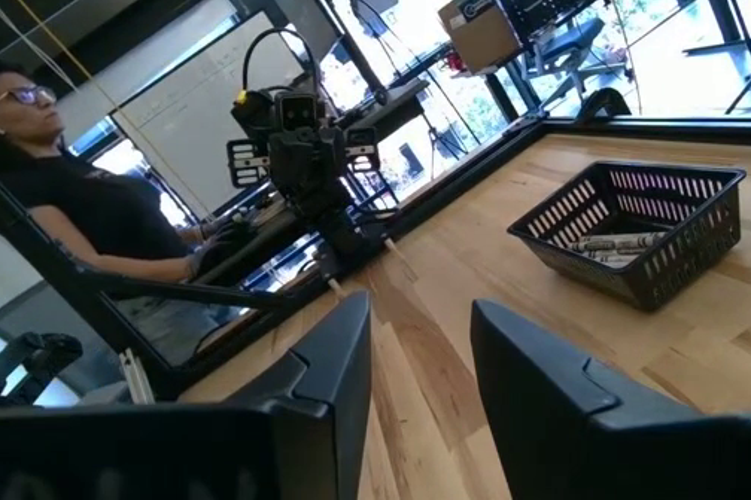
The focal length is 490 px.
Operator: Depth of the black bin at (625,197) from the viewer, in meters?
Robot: about 0.429 meters
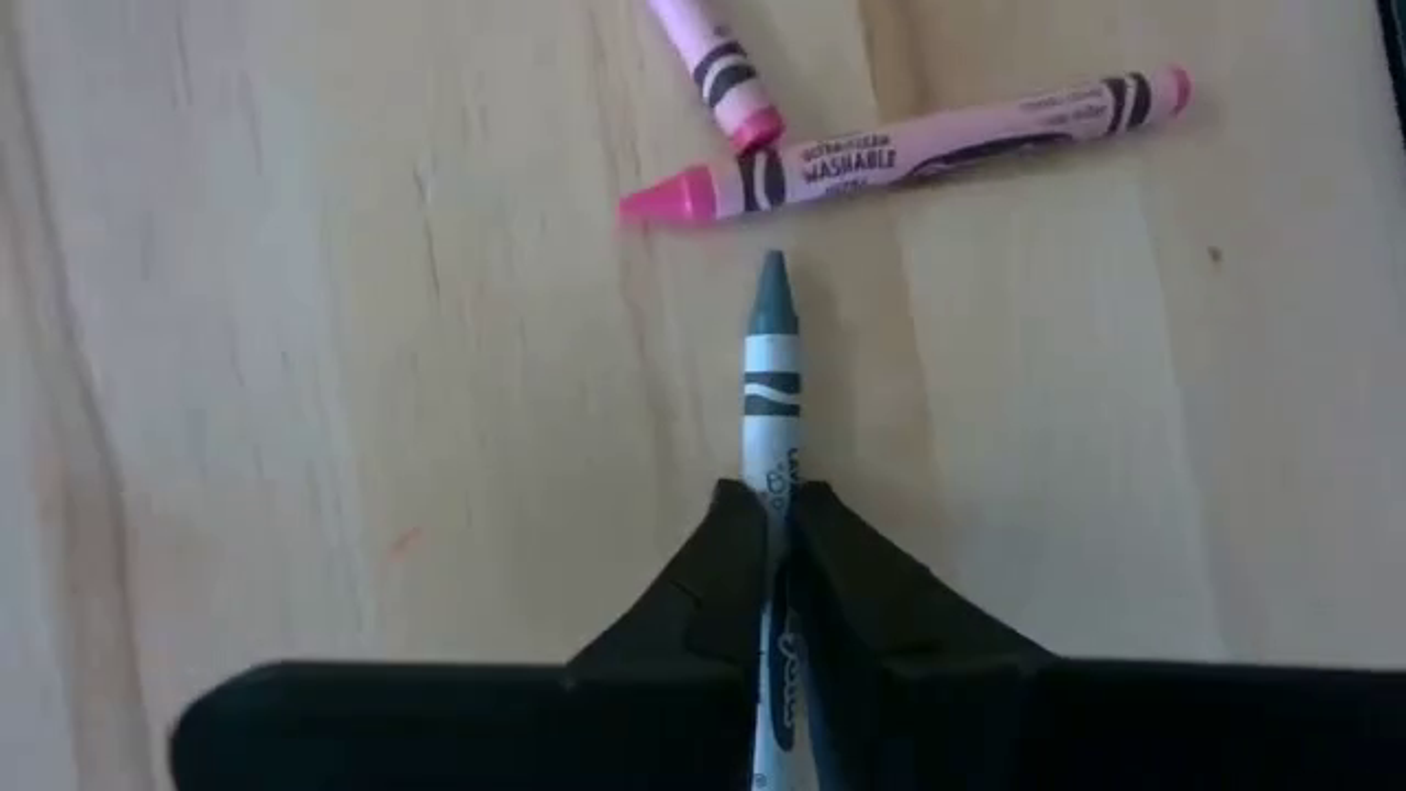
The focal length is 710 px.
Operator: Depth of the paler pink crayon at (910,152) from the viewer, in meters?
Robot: about 0.092 meters
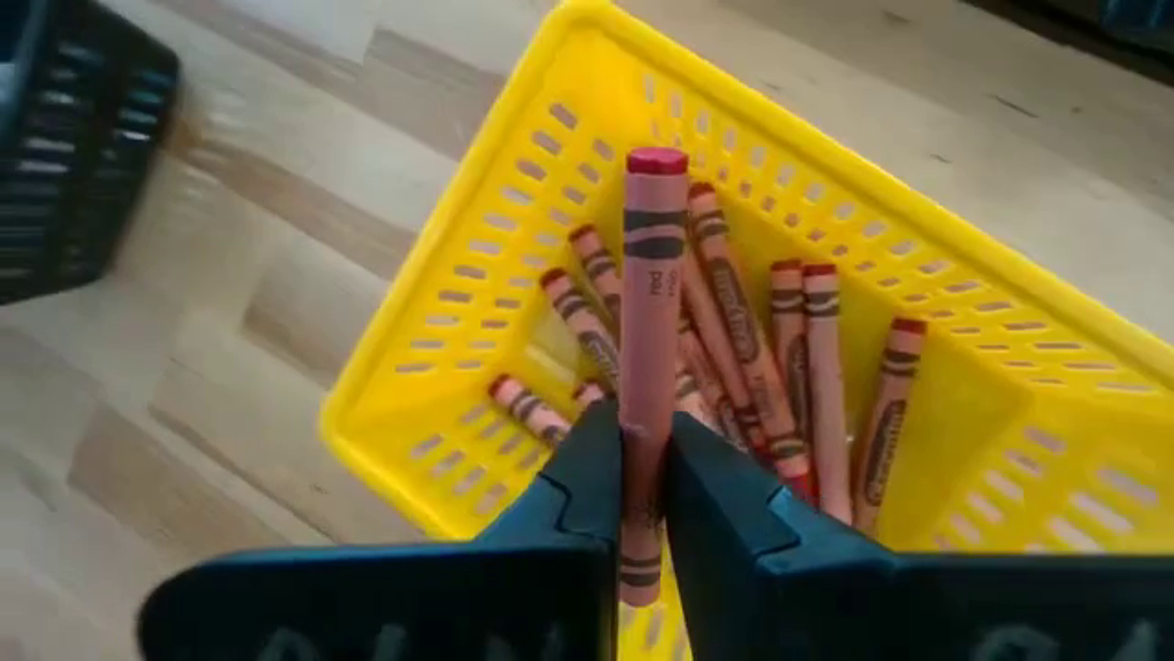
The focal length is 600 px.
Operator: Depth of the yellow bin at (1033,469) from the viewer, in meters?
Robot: about 0.139 meters
